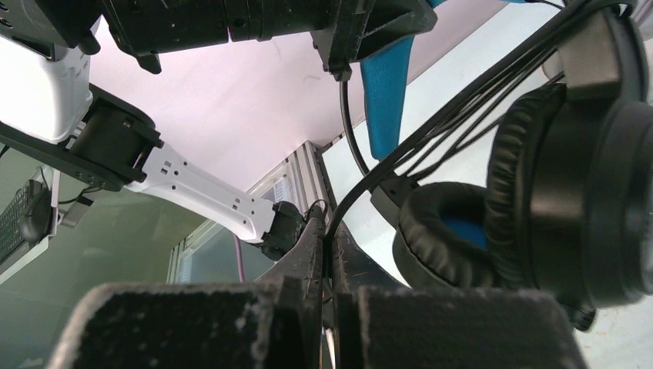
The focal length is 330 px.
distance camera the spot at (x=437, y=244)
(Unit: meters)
0.180m.
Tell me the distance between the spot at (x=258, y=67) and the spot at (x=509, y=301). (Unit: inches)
27.9in.
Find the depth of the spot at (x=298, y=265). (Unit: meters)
0.091m.
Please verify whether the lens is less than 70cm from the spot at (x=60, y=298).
No.
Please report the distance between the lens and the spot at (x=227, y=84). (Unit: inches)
27.1in.
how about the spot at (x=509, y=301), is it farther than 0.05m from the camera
No.
